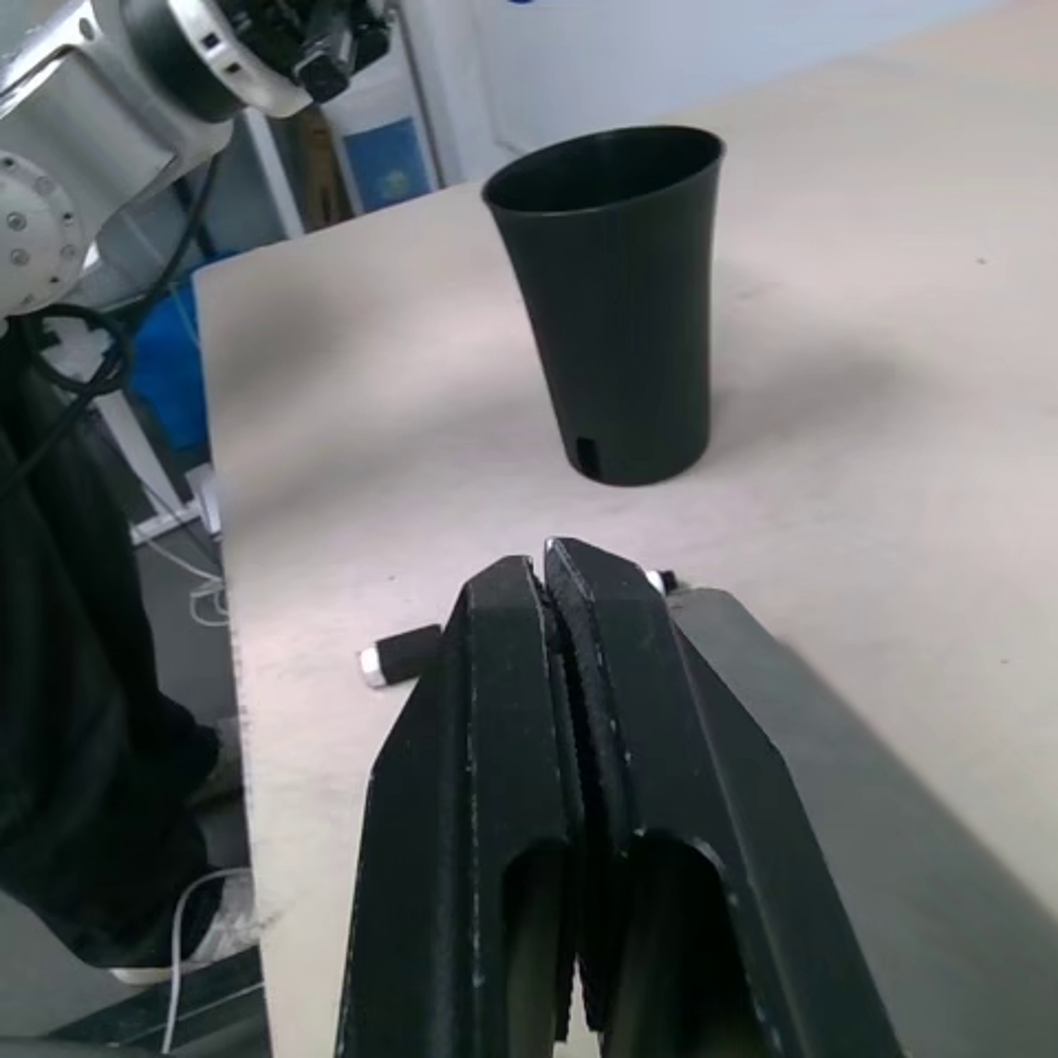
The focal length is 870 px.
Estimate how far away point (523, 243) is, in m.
0.288
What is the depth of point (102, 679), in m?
0.818
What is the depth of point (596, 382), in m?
0.316
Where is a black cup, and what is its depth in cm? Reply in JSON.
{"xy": [607, 214], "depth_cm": 27.0}
